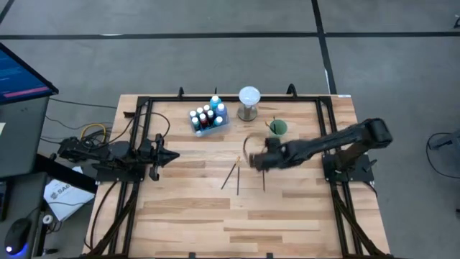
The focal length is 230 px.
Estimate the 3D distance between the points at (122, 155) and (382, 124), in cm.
82.6
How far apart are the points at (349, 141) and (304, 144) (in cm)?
12.5
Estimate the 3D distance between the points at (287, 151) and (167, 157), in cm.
43.6
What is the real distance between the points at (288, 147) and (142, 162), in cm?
52.8
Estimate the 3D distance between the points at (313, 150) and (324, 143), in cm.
3.9
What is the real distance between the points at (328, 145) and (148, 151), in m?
0.59
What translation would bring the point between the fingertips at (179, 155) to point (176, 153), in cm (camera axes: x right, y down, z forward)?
-1.0, -0.6, -0.4
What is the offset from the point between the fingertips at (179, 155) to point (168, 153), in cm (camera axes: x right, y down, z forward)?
-4.0, -0.6, -0.3
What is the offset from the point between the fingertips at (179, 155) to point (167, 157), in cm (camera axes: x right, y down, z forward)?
-4.2, 0.6, -1.7
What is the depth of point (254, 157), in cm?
85.4
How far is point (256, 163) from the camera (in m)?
0.79
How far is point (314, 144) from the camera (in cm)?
69.6
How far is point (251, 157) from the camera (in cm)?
85.8
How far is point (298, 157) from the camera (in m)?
0.70
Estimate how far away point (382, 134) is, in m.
0.66
